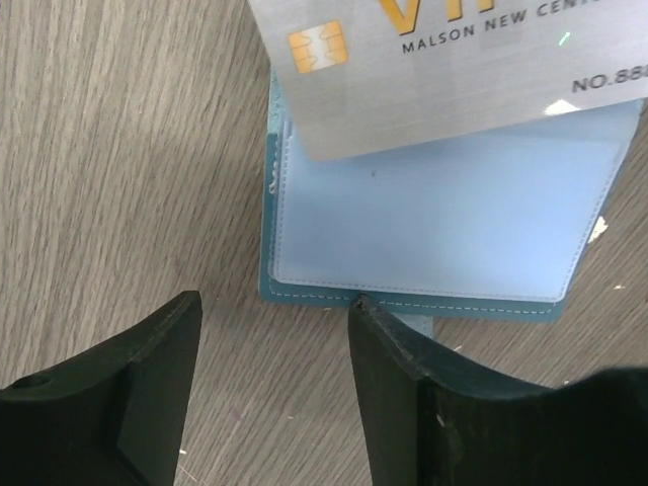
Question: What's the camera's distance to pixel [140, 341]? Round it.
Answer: about 0.09 metres

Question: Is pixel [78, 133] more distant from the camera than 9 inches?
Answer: no

